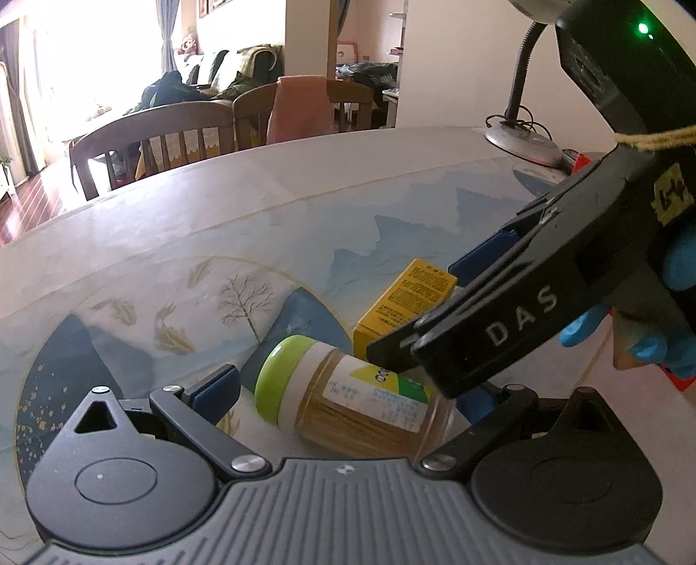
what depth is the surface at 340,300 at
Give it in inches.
about 8.5 in

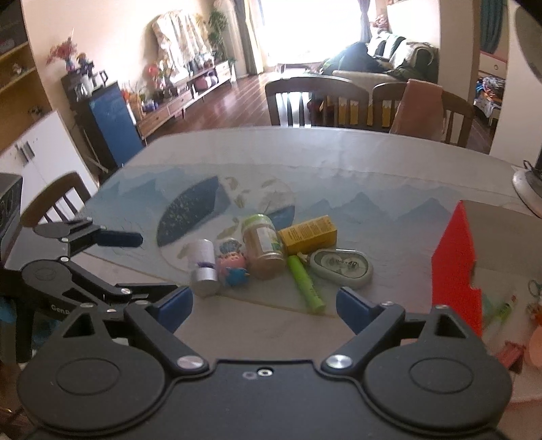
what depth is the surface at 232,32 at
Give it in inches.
about 132.3 in

